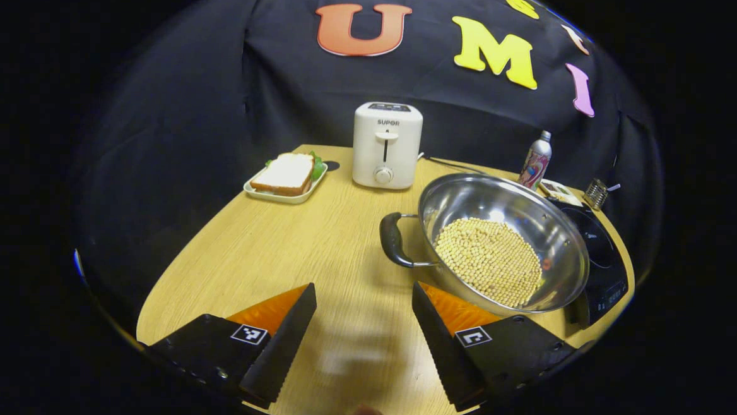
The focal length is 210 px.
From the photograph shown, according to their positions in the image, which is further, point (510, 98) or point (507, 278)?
point (510, 98)

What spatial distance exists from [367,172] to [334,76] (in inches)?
15.94

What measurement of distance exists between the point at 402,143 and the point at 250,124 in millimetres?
517

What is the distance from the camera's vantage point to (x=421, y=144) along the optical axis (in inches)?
23.68

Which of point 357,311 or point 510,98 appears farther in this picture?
point 510,98

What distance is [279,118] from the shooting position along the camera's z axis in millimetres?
550

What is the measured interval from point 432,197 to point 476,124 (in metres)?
0.487

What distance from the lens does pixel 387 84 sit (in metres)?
0.491

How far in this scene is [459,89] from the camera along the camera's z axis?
0.480 m

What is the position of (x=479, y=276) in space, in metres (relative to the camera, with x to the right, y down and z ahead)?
(0.134, 0.096, 0.206)

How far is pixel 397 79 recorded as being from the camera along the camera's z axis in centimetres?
48.0

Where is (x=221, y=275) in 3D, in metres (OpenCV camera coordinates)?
(-0.179, 0.095, 0.185)

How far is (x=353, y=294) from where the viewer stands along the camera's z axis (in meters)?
0.195

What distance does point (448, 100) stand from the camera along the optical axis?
507mm

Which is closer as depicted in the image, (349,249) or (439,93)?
(349,249)

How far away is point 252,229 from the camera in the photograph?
25.9 centimetres

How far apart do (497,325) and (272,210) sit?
1.065ft

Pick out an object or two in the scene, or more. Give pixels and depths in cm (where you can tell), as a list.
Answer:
- sandwich (284, 174): 32.7 cm
- wooden table (272, 256): 22.5 cm
- white toaster (387, 145): 30.6 cm
- induction cooktop (595, 257)
